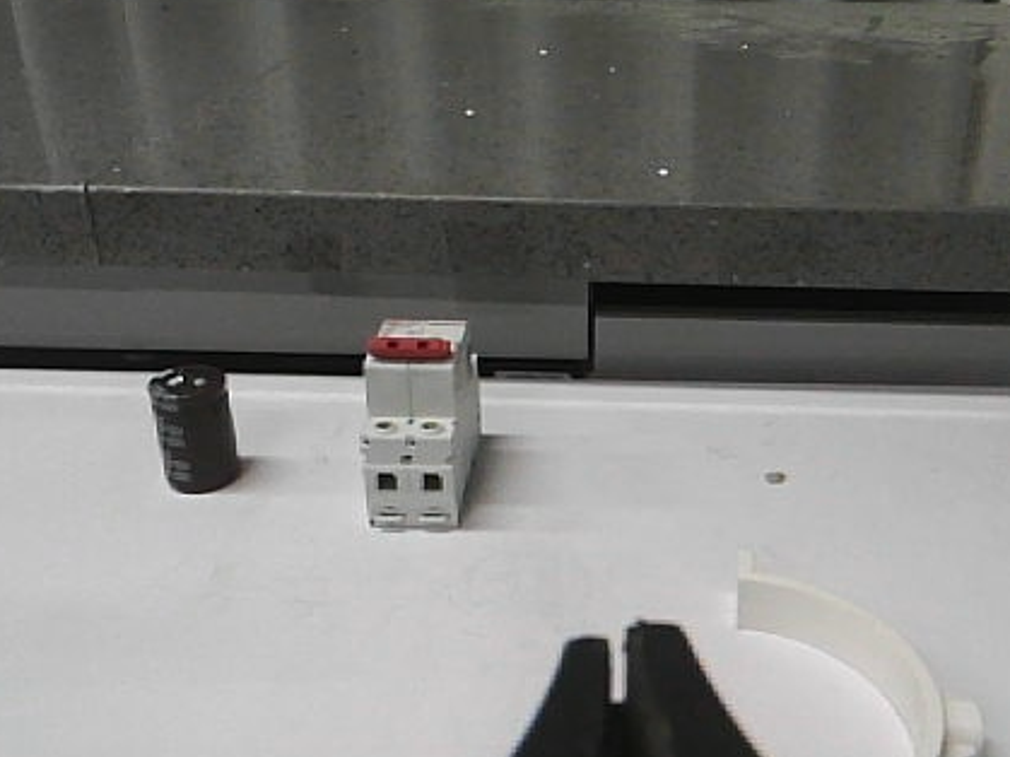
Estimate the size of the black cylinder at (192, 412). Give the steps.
Real span: about 5.1 cm
Edge pixels: (184, 368), (207, 489)
Span in the image = sqrt((207 - 184)^2 + (489 - 368)^2) = 123 px
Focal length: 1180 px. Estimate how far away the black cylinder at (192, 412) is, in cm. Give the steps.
Distance = focal length * real span / span in the image = 1180 * 5.1 / 123 = 48.9 cm
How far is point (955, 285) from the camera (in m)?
0.541
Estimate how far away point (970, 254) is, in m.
0.533
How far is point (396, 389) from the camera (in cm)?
45.9
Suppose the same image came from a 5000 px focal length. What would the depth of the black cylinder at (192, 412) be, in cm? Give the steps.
Distance = focal length * real span / span in the image = 5000 * 5.1 / 123 = 207.3 cm
